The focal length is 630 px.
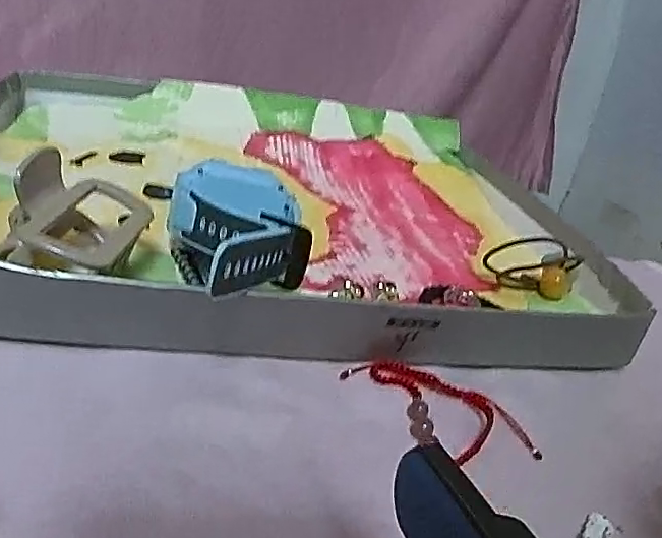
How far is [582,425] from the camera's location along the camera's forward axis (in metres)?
0.269

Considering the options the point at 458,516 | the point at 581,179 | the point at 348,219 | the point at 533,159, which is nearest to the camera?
the point at 458,516

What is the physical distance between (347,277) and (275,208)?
0.180 feet

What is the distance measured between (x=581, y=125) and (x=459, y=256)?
4.181 ft

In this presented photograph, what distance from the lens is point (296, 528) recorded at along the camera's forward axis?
0.175 metres

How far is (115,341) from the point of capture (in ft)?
0.693

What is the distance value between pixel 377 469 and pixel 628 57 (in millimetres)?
1484

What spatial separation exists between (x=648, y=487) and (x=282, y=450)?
173mm

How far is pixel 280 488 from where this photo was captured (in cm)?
18.6

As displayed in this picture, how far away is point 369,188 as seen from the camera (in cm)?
42.0

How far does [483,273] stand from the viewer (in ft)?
1.185

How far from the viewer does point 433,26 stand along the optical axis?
1.094m

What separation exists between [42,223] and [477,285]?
0.759ft

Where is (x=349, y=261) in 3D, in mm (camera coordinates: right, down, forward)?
(9, -4, 319)

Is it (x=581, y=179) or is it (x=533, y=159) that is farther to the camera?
(x=581, y=179)

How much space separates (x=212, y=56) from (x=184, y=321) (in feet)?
2.830

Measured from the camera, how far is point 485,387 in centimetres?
26.8

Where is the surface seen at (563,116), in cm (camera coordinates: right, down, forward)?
(58.8, -35.7, 143.0)

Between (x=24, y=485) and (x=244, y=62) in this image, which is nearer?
(x=24, y=485)

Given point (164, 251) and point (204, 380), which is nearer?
point (204, 380)

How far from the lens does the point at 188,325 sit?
0.214 m

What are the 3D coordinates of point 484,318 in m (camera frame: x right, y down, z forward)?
(0.064, 0.020, 0.251)

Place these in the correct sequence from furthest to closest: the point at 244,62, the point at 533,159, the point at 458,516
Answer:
the point at 533,159
the point at 244,62
the point at 458,516
